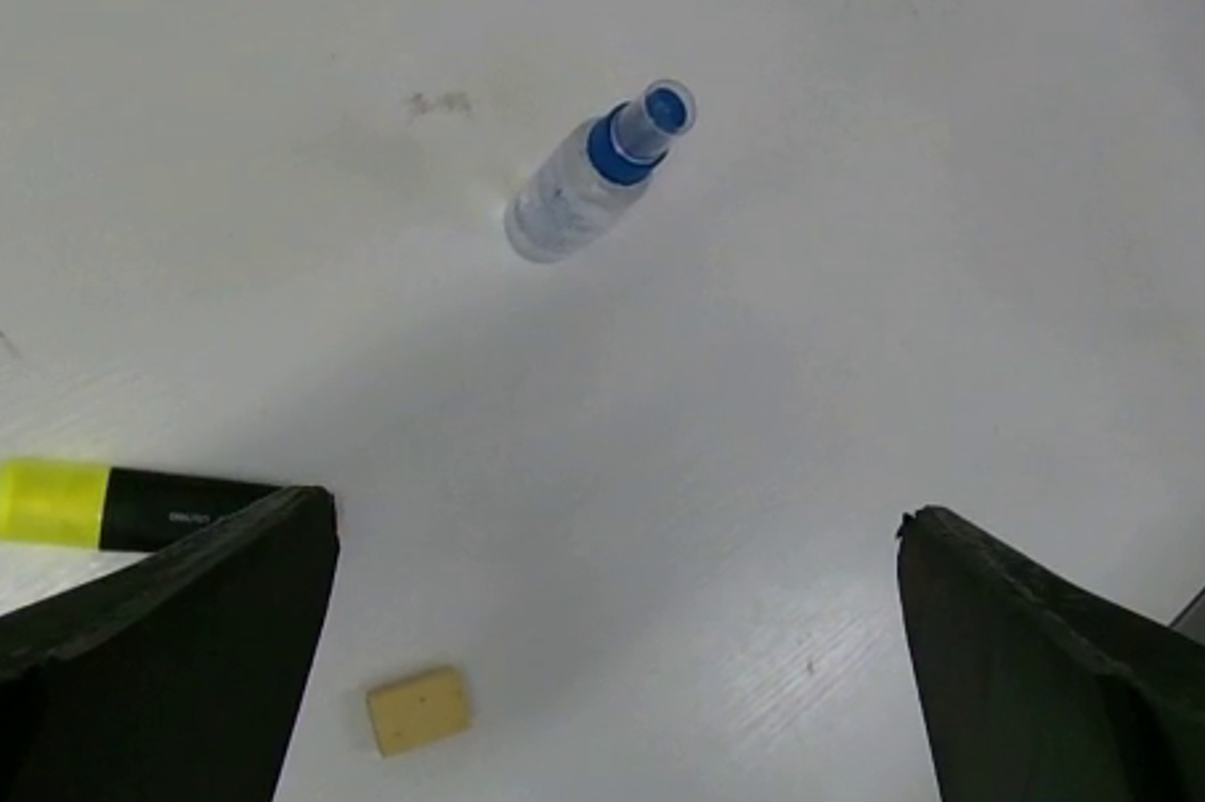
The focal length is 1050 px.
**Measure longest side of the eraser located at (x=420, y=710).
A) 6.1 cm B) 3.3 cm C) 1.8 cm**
B

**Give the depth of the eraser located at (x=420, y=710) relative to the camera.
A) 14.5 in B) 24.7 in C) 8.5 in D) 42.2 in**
A

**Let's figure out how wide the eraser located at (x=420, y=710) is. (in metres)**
0.023 m.

